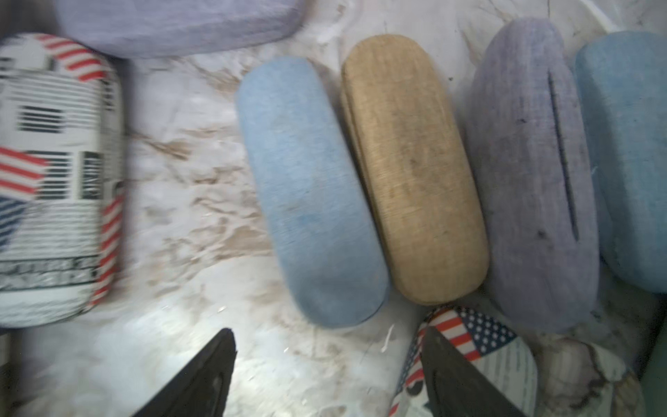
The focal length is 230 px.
### I'm about to grab the light-blue fabric oblong case at (327, 248). How wide is it?
A: 5.8cm B: 3.6cm
A

### The light-blue fabric oblong case at (327, 248): how long?
A: 15.6cm B: 6.2cm C: 24.6cm D: 9.8cm
A

